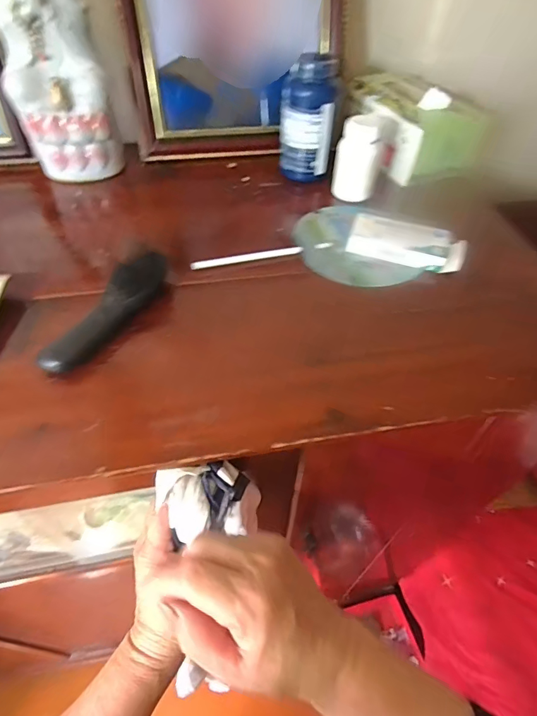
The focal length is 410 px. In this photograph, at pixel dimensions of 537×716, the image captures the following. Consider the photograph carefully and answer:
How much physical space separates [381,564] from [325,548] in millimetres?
169

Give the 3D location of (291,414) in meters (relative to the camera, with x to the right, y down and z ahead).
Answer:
(0.020, 0.049, 0.359)

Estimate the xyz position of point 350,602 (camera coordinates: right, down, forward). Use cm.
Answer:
(23.2, 69.3, 117.1)

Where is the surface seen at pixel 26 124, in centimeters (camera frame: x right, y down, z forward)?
(-33.3, -32.3, 56.9)

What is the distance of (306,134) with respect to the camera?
576 millimetres

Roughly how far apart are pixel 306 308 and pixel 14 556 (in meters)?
0.517

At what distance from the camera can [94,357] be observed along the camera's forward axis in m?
0.398

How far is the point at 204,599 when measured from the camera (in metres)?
0.237

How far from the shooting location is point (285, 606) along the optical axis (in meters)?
0.240

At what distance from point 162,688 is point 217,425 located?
0.205 meters

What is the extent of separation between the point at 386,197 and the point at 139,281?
1.377 ft

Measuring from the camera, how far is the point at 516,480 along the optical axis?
961 millimetres

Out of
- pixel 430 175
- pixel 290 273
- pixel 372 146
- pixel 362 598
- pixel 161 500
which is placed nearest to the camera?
pixel 161 500

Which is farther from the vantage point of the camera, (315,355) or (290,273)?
(290,273)

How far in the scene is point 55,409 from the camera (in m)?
0.357

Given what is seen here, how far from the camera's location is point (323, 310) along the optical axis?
0.435 metres

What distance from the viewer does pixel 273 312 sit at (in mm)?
431

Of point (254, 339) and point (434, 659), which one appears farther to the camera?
point (434, 659)

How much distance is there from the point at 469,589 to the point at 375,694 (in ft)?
2.659

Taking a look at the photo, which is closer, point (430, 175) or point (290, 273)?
point (290, 273)

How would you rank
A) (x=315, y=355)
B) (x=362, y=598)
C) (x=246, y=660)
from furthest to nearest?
(x=362, y=598) → (x=315, y=355) → (x=246, y=660)

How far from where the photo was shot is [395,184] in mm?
639

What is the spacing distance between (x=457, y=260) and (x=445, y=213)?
0.480ft
